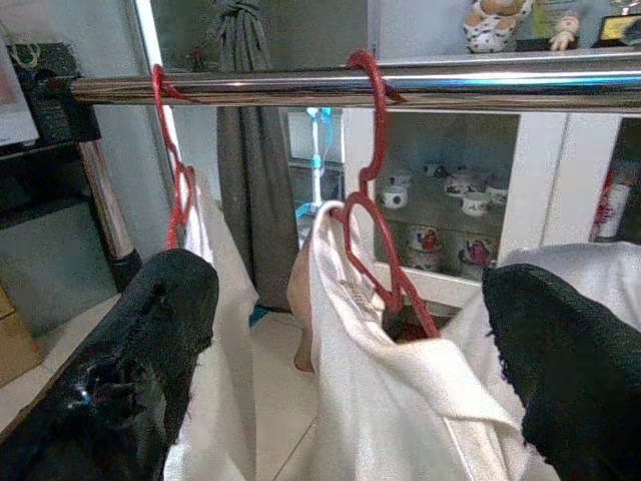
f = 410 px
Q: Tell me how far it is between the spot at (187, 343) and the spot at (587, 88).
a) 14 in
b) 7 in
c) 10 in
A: b) 7 in
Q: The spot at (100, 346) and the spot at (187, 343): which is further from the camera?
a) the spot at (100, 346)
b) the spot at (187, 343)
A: b) the spot at (187, 343)
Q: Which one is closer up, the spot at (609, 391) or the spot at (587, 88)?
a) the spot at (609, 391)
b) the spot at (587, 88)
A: a) the spot at (609, 391)
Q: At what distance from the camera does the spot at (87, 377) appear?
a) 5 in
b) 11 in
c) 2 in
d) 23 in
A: c) 2 in
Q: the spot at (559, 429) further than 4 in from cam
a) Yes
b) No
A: b) No
